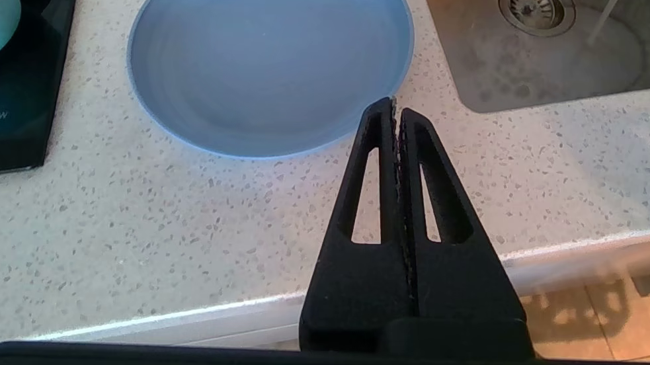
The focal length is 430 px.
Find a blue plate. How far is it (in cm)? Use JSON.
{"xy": [272, 38], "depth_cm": 32.3}
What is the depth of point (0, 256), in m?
0.248
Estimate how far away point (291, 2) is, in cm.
33.8
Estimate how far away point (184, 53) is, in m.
0.309
